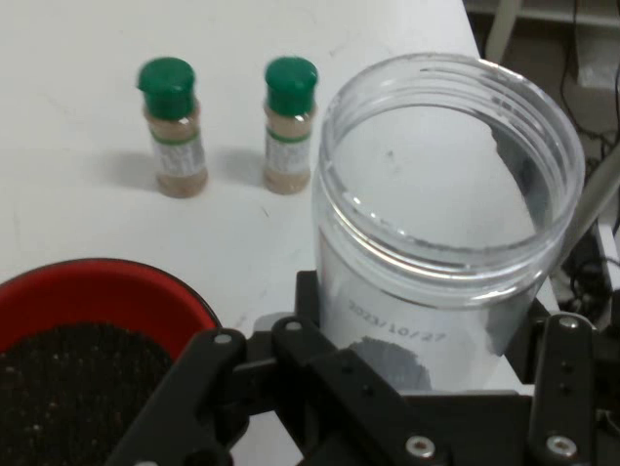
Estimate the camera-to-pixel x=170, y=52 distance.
0.549 m.
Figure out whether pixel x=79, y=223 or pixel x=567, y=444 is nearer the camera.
Pixel x=567, y=444.
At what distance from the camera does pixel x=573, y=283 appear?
1.039 m.
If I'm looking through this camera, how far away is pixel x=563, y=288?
1.052 m.
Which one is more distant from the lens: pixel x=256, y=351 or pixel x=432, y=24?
Pixel x=432, y=24.
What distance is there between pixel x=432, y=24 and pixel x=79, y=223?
0.400 m.
